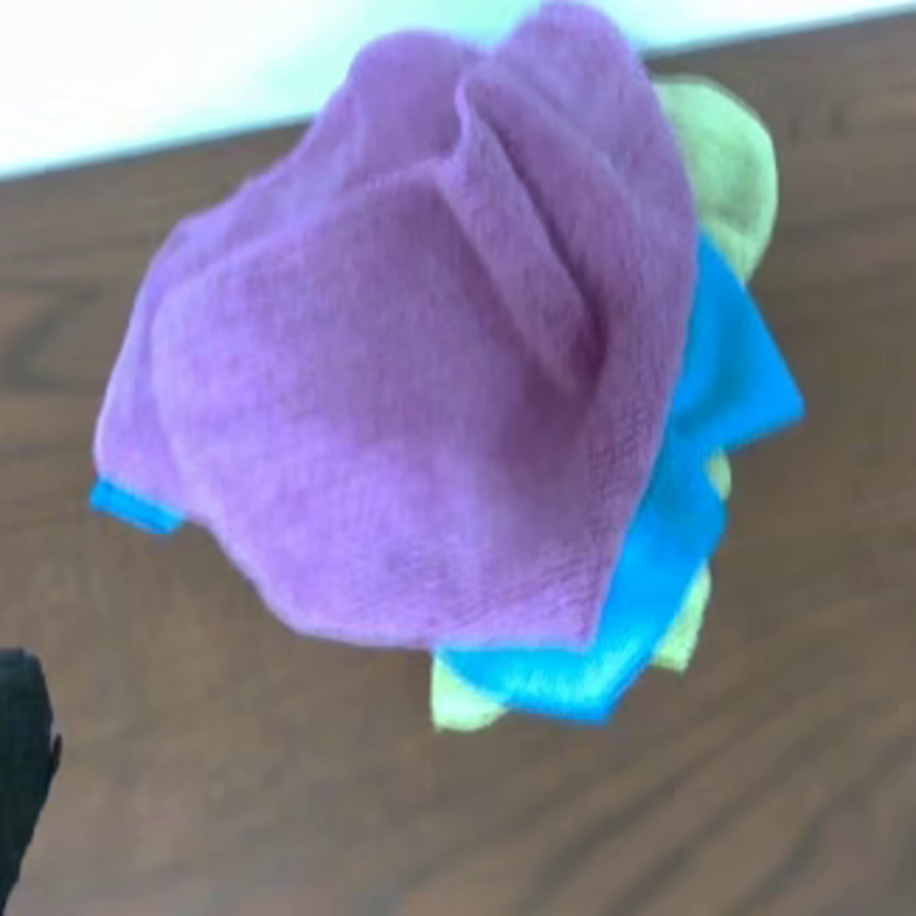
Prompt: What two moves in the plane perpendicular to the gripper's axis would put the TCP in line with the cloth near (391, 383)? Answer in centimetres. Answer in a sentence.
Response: Shift 2.9 cm left and 3.5 cm down.

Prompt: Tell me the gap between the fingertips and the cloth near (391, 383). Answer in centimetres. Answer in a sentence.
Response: It's 18.2 cm.

